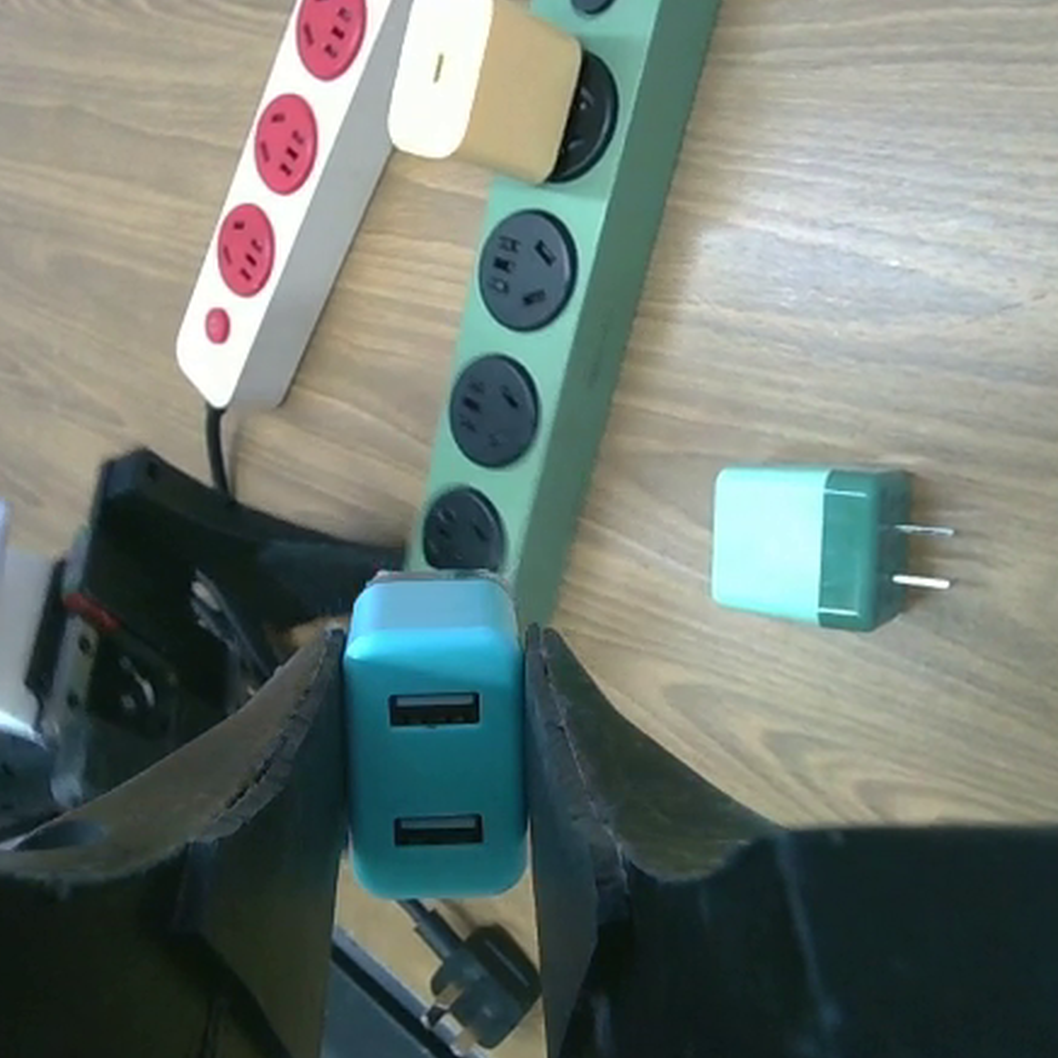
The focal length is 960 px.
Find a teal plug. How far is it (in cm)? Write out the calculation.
Position in the image: (434, 778)
Edges: (430, 574), (439, 896)
Size in the image = sqrt((439 - 430)**2 + (896 - 574)**2) = 322 px
Real size ~ 4.5 cm
Distance = focal length * real size / size in the image = 960 * 4.5 / 322 = 13.4 cm
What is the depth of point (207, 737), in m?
0.101
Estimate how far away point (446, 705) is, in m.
0.127
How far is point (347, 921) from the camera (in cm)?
43.0
